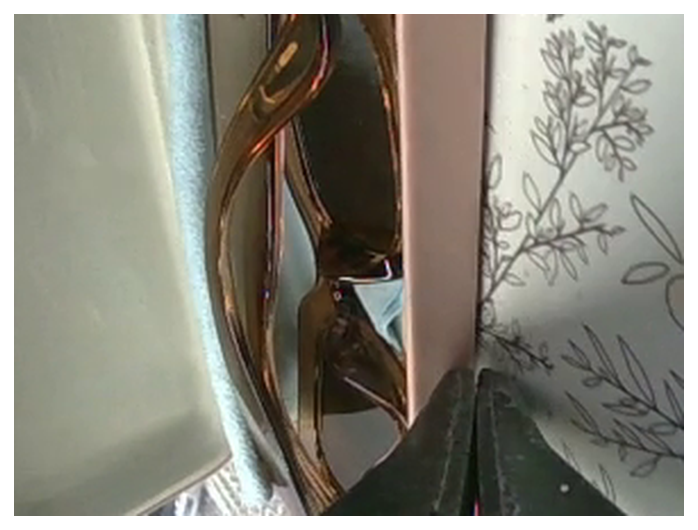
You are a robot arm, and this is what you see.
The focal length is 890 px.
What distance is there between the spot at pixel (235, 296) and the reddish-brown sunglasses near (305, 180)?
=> 1.4 inches.
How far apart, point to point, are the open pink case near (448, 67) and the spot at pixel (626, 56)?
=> 1.0 inches.
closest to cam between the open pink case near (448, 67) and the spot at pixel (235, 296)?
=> The open pink case near (448, 67).
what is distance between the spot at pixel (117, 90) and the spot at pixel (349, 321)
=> 2.8 inches.
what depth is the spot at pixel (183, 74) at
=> 6.6 inches.
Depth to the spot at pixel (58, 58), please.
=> 7.0 inches.
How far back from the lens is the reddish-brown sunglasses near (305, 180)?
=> 6.1 inches.
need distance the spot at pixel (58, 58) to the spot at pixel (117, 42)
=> 0.5 inches.
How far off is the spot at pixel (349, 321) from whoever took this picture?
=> 6.3 inches.
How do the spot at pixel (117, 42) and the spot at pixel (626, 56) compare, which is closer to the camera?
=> The spot at pixel (626, 56).
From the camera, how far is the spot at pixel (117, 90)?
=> 7.4 inches.
